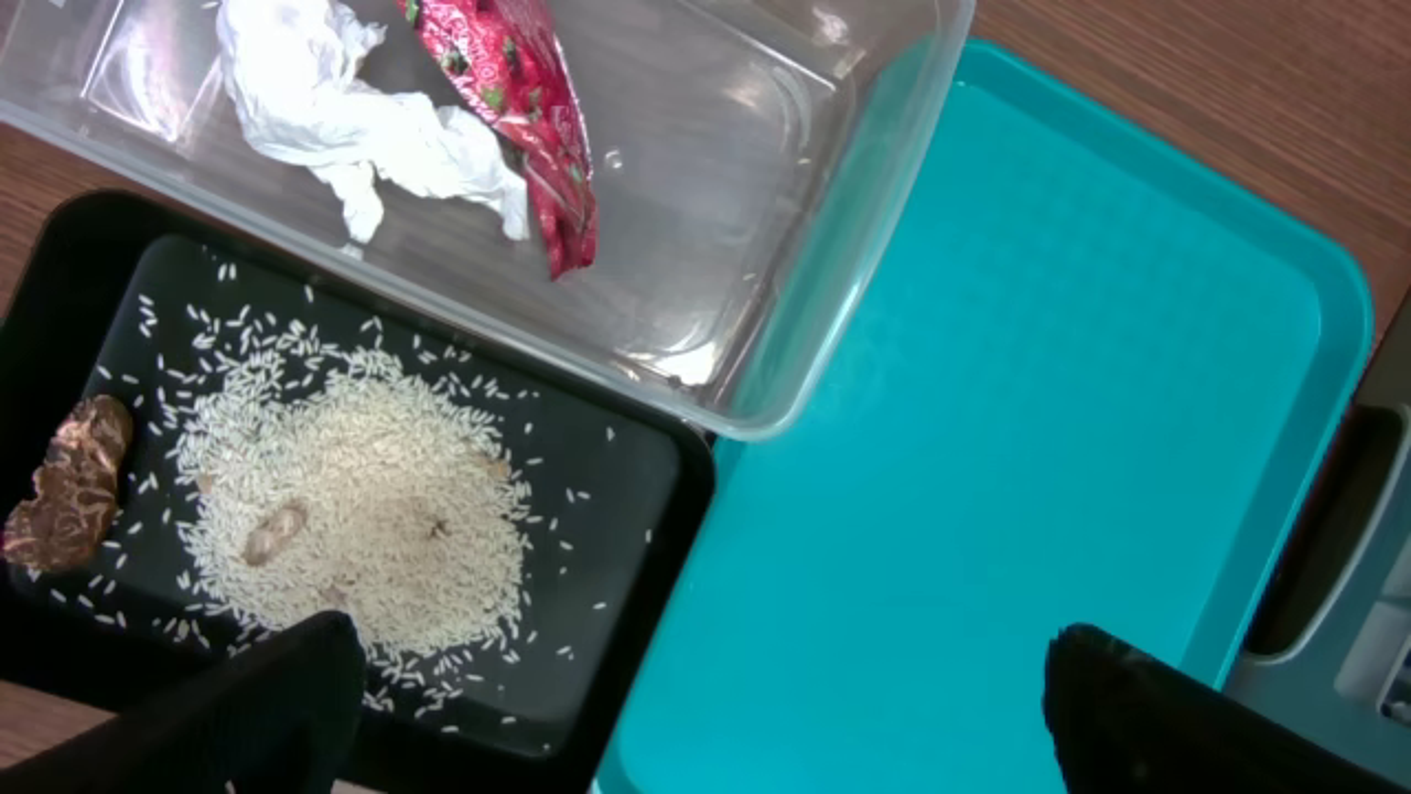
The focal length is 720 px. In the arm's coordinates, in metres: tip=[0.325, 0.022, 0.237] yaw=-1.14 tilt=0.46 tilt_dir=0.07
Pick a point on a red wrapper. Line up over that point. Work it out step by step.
Red wrapper: pixel (488, 36)
Spot straight below the gripper: (618, 455)
Error right in the image ≈ -0.055 m
Error up in the image ≈ 0.170 m
Image right, in the arm's axes = (cos(yaw), sin(yaw)) = (cos(-1.14), sin(-1.14)) = (0.418, -0.909)
Image up, in the arm's axes = (-sin(yaw), cos(yaw)) = (0.909, 0.418)
Move = error right * image right + error up * image up = -0.055 * (0.418, -0.909) + 0.170 * (0.909, 0.418) = (0.132, 0.121) m
Goal = tip + move = (0.325, 0.022) + (0.132, 0.121) = (0.457, 0.143) m
Distance to move = sqrt(0.132^2 + 0.121^2) = 0.179 m
Lined up to begin with (within 0.02 m)? 0.179 >= 0.02, so no
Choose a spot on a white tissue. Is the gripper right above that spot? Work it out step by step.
White tissue: pixel (360, 133)
Spot straight below the gripper: (618, 455)
Error right in the image ≈ -0.104 m
Error up in the image ≈ 0.130 m
Image right, in the arm's axes = (cos(yaw), sin(yaw)) = (cos(-1.14), sin(-1.14)) = (0.418, -0.909)
Image up, in the arm's axes = (-sin(yaw), cos(yaw)) = (0.909, 0.418)
Move = error right * image right + error up * image up = -0.104 * (0.418, -0.909) + 0.130 * (0.909, 0.418) = (0.075, 0.149) m
Goal = tip + move = (0.325, 0.022) + (0.075, 0.149) = (0.400, 0.171) m
Distance to move = sqrt(0.075^2 + 0.149^2) = 0.167 m
Lined up (within 0.02 m)? 0.167 >= 0.02, so no
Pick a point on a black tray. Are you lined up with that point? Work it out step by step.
Black tray: pixel (120, 250)
Spot straight below the gripper: (618, 455)
Error right in the image ≈ -0.204 m
Error up in the image ≈ 0.086 m
Image right, in the arm's axes = (cos(yaw), sin(yaw)) = (cos(-1.14), sin(-1.14)) = (0.418, -0.909)
Image up, in the arm's axes = (-sin(yaw), cos(yaw)) = (0.909, 0.418)
Move = error right * image right + error up * image up = -0.204 * (0.418, -0.909) + 0.086 * (0.909, 0.418) = (-0.007, 0.221) m
Goal = tip + move = (0.325, 0.022) + (-0.007, 0.221) = (0.318, 0.243) m
Distance to move = sqrt((-0.007)^2 + 0.221^2) = 0.221 m
Lined up (within 0.02 m)? 0.221 >= 0.02, so no
